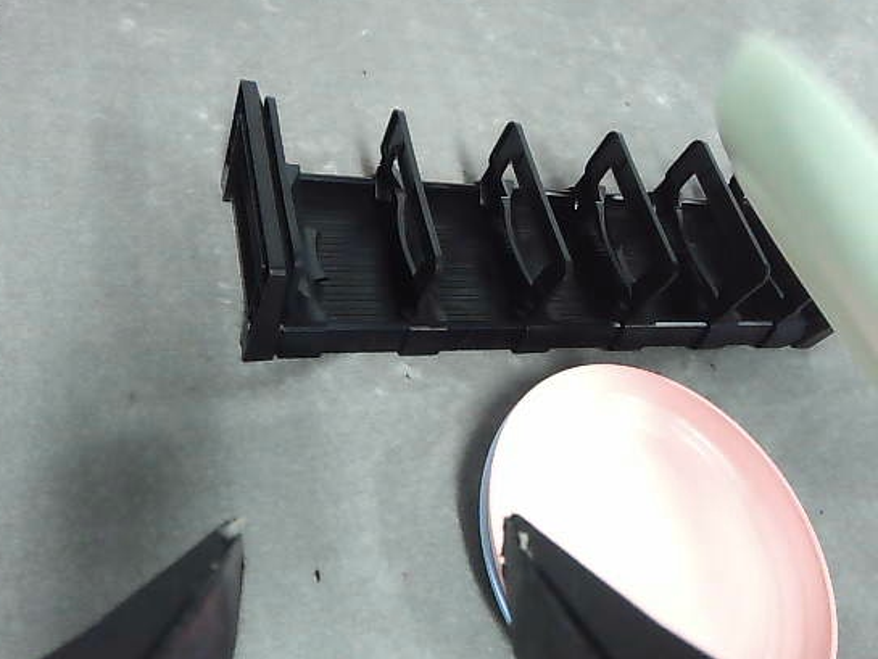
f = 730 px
Question: Pushing it toward the image centre, which direction does the pink plate at pixel <632, 472> go: left or right?
Answer: left

Question: With sorted(objs, key=lambda o: o.x), would the pink plate at pixel <632, 472> appear after or before a detection at the image's centre column?
Answer: after

